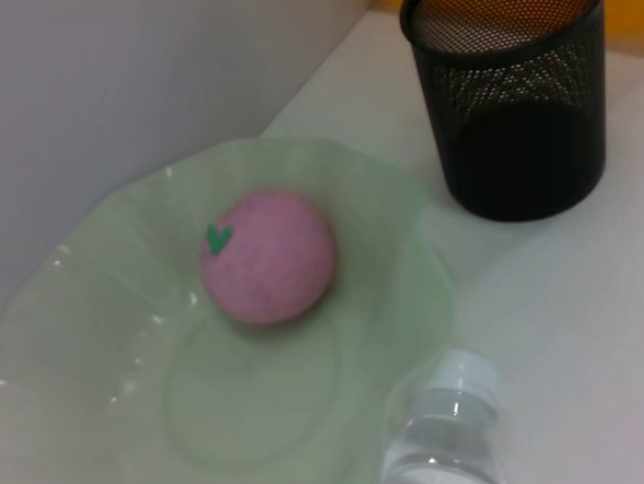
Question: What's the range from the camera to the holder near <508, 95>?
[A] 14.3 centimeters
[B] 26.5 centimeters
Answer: [B]

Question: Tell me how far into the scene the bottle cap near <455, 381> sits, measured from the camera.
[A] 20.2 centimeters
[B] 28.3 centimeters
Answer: [B]

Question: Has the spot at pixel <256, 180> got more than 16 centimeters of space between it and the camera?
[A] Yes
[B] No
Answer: [A]

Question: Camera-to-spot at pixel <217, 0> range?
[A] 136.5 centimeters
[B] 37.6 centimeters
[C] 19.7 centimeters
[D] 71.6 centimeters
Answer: [B]

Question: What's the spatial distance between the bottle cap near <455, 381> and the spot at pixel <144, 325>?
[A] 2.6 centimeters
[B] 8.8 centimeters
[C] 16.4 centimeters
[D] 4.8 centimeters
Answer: [C]

